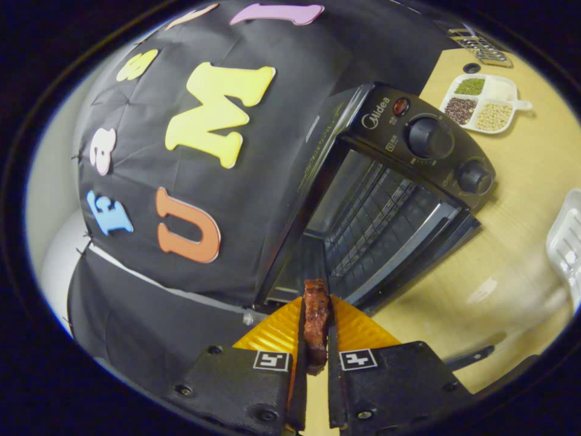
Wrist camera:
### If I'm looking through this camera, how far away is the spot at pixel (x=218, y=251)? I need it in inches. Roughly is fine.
27 inches

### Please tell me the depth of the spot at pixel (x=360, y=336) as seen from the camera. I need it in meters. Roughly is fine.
0.07 meters

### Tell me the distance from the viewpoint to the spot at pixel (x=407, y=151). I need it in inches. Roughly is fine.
4 inches

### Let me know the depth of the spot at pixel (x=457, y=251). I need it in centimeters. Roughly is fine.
17 centimeters

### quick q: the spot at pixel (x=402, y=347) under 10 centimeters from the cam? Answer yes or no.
yes

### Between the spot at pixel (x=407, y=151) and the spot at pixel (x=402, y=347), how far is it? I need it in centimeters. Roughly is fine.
14 centimeters

